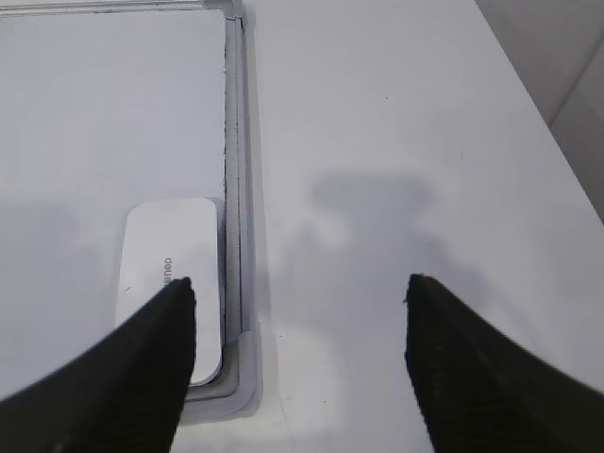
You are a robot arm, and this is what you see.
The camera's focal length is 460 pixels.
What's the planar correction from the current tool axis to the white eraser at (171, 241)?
left by 8.2 centimetres and down by 7.2 centimetres
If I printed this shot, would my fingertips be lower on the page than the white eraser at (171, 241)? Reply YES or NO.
YES
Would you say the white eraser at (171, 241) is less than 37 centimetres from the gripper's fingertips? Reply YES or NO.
YES
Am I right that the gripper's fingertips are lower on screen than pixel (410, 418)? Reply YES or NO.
NO
